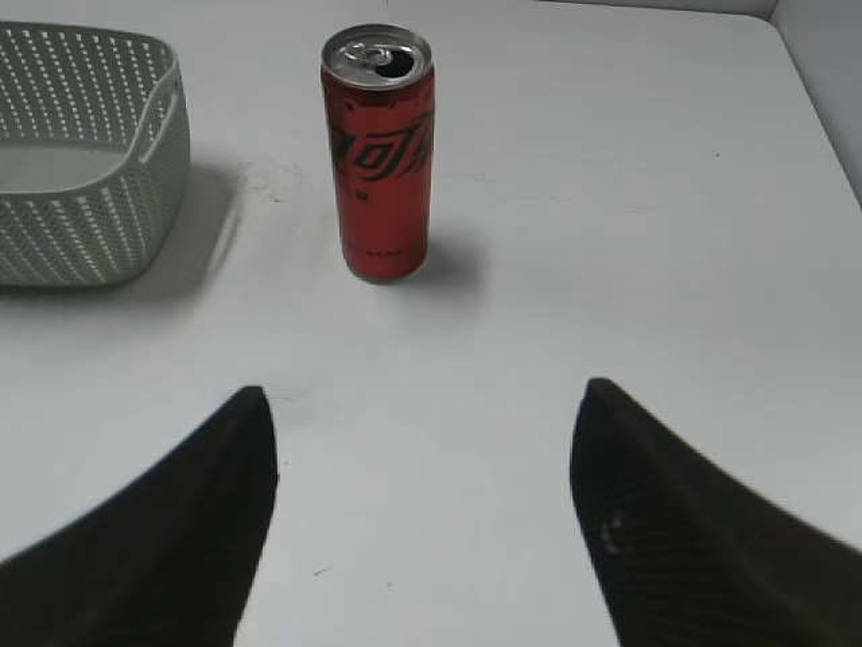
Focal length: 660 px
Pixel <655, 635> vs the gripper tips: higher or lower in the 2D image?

Lower.

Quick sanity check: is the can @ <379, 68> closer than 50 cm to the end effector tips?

Yes.

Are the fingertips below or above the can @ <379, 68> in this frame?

Below.

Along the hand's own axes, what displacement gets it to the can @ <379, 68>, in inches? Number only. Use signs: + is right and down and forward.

-0.7, -1.7, 8.9

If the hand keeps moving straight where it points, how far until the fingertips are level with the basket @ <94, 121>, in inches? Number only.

14.4

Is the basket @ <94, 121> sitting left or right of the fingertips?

left

